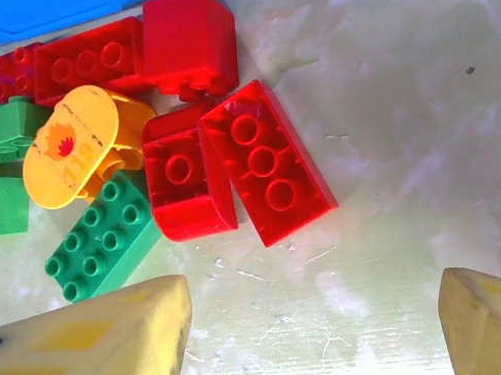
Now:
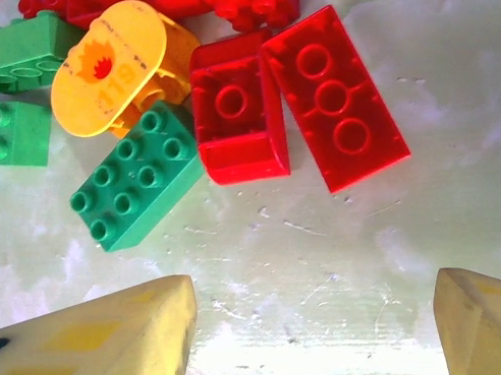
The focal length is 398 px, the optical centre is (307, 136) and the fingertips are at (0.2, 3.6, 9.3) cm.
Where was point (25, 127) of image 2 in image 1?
[5, 199]
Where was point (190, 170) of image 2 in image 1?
[150, 230]
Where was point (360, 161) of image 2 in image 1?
[291, 216]
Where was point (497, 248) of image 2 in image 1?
[420, 283]
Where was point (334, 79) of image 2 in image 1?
[263, 145]
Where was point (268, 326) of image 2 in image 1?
[229, 368]
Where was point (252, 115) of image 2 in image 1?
[197, 180]
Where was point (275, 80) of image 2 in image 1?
[213, 149]
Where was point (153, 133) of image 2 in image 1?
[113, 201]
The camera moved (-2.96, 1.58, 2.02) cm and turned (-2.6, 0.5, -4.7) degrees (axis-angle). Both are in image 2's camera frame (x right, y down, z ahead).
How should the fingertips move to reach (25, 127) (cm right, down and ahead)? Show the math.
Match in image 1: (5, 199)
Lens distortion: small
With the camera's turn undone = (5, 199) rotated by (2.6, -0.5, 4.7) degrees = (-2, 156)
Shift in y = 156 - 127 = 29 px
Pixels from centre = 156 - 136 = 20 px
Depth = (focal length * move down - pixels from centre * move ahead) / shift = (398 * 1.58 - 20 * 2.02) / 29 = (628.84 - 40.4) / 29 = 588.44 / 29 = 20.3 cm
Right of the camera: about -14.6 cm
Down from the camera: about -0.5 cm
Offset = (right, down, depth) - fingertips = (-14.6, -0.5, 20.3) - (0.2, 3.6, 9.3) = (-14.8, -4.1, 11.0) cm
Between the fingers? no
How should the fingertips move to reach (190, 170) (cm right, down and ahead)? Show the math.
Match in image 1: (150, 230)
Lens distortion: small
With the camera's turn undone = (150, 230) rotated by (2.6, -0.5, 4.7) degrees = (141, 198)
Shift in x = 141 - 190 = -49 px
Pixels from centre = 141 - 307 = -166 px
Depth = (focal length * move right - pixels from centre * move ahead) / shift = (398 * (-2.96) - (-166) * 2.02) / (-49) = (-1178.08 - (-335.32)) / (-49) = -842.76 / (-49) = 17.2 cm
Right of the camera = (x - centre x) * depth / focal length = (190 - 307) * 17.2 / 398 = -5.1 cm
Down from the camera = (y - centre y) * depth / focal length = (170 - 136) * 17.2 / 398 = 1.5 cm
Offset = (right, down, depth) - fingertips = (-5.1, 1.5, 17.2) - (0.2, 3.6, 9.3) = (-5.3, -2.1, 7.9) cm
Between the fingers? no
